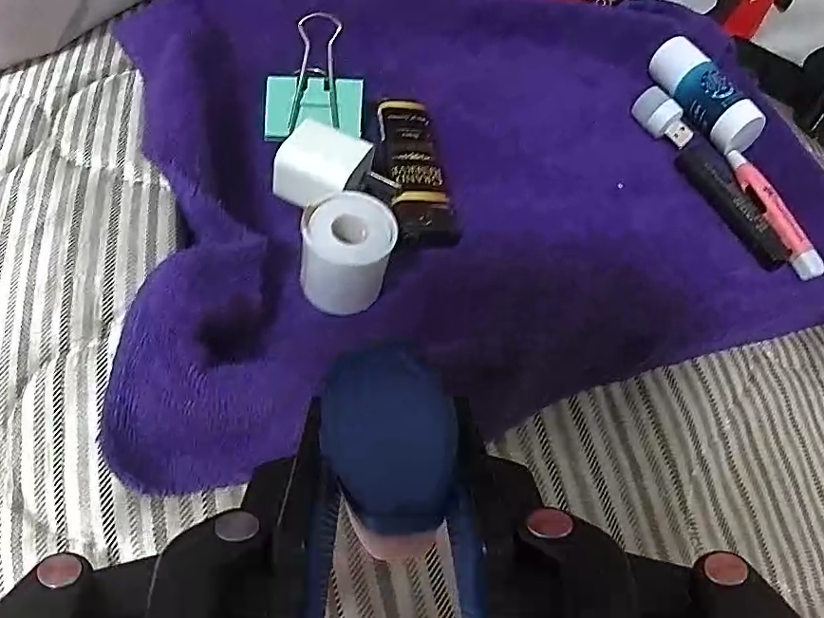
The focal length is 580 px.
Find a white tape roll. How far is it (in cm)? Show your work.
Position in the image: (347, 234)
Edge pixels: (347, 314), (351, 191)
Span in the image = √((351 - 347)² + (314 - 191)²) = 123 px
Actual span ≈ 4.0 cm
Depth = focal length · actual span / span in the image = 580 · 4.0 / 123 = 18.9 cm
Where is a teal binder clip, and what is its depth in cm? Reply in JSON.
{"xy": [321, 96], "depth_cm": 23.7}
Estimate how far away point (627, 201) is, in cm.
25.7
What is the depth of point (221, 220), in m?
0.177
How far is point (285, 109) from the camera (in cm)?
23.5
